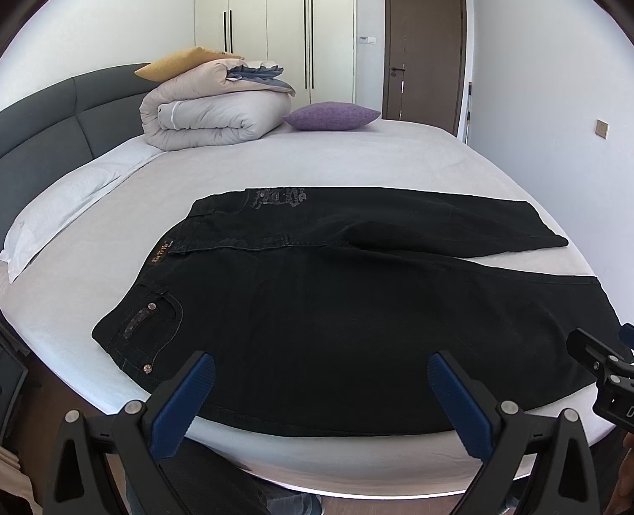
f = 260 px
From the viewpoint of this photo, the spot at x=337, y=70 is 2.002 m away.
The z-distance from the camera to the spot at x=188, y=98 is 0.940 m.
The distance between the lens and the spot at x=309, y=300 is 0.267 m.
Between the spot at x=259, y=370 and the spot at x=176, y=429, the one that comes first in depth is the spot at x=176, y=429.
